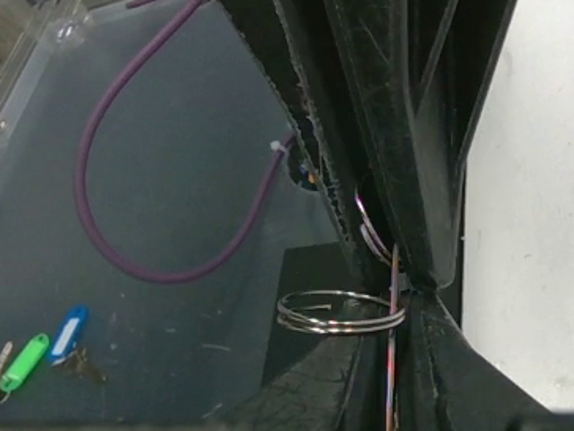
What distance separates the point at (292, 232) from the camera, in cm? Format: JSON
Answer:
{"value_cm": 51.9}
So how far away from us is the point at (141, 82) in this picture, in cm? Format: JSON
Answer:
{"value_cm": 73.7}
The point at (169, 177) is how far from the camera, in cm? Format: JSON
Answer:
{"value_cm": 62.6}
Please estimate how far the point at (287, 104) lies from the point at (292, 232). Answer in cm. Format: JSON
Answer:
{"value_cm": 38.7}
Where along the depth axis is the point at (223, 226), counting from the camera, in cm? Format: JSON
Answer:
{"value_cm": 55.9}
Is the point at (287, 104) or is the point at (540, 307) the farther one from the camera? Format: JSON
Answer:
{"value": "point at (540, 307)"}
